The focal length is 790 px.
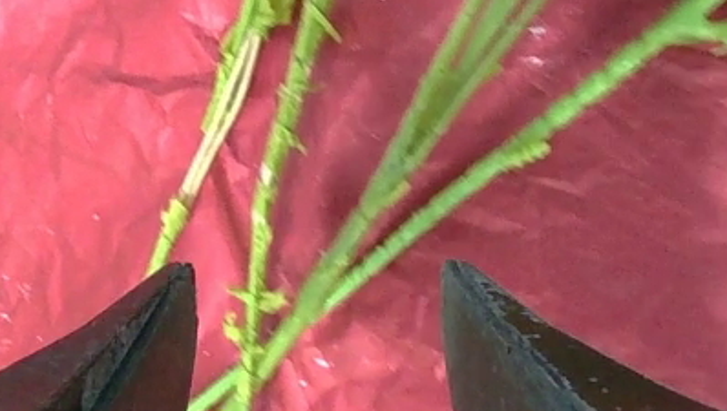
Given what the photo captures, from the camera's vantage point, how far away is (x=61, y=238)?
271 mm

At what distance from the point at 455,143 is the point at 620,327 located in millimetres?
63

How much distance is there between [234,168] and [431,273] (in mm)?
67

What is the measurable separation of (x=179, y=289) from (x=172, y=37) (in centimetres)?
13.3

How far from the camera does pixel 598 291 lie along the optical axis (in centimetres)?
20.5

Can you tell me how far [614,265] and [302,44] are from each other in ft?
0.32

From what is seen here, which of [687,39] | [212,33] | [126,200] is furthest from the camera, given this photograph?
[126,200]

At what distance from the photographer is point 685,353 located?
0.20 meters

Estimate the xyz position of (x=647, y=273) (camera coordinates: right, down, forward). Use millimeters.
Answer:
(70, 17, 200)

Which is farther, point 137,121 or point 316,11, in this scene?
point 137,121

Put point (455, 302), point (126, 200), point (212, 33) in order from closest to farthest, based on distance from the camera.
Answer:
point (455, 302), point (212, 33), point (126, 200)

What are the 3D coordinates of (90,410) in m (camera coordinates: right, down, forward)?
(-0.029, 0.022, 0.082)

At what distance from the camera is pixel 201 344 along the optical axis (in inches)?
10.06

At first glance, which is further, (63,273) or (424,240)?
(63,273)

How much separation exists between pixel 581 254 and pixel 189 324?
0.362 feet

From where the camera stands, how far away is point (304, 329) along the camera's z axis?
0.22 m

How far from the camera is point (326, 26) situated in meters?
0.20

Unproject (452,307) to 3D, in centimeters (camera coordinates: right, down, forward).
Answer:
(1.5, 1.7, 13.8)

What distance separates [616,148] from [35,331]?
210 millimetres

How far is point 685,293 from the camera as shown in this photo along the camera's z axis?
19.8cm

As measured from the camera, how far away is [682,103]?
0.636 feet

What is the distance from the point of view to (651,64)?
7.65 inches

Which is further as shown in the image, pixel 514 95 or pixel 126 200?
pixel 126 200
